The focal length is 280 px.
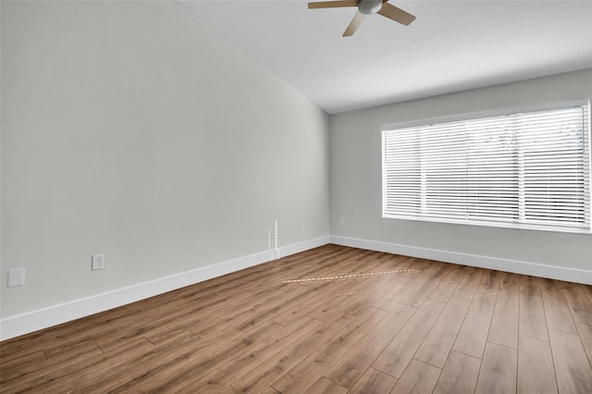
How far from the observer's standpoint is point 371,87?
3996mm

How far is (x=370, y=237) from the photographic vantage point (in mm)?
4730

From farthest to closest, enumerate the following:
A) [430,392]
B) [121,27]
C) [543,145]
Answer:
[543,145], [121,27], [430,392]

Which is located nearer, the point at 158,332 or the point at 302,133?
the point at 158,332

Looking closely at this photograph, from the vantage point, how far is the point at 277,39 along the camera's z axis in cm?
324

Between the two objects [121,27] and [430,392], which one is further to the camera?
[121,27]

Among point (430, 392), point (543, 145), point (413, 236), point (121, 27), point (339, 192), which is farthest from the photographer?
point (339, 192)

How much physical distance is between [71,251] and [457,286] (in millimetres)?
3732

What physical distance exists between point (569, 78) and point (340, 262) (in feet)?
11.4

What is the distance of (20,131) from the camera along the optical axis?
2014 millimetres

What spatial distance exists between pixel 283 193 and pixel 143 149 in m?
2.07

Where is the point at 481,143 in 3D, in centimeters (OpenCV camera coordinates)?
(249, -71, 370)

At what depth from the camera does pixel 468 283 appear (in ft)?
10.2

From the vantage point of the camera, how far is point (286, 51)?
3.45m

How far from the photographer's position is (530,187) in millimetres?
3383

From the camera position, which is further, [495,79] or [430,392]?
[495,79]

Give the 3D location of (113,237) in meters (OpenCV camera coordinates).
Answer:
(-1.65, 0.36, 2.49)

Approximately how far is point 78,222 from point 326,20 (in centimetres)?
298

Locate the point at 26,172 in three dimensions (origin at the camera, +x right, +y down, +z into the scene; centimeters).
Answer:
(-200, -18, 204)

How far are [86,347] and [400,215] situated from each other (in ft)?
13.5

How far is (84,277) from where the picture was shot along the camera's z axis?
2328 millimetres

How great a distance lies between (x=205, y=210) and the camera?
127 inches

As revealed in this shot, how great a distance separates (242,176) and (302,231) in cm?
154
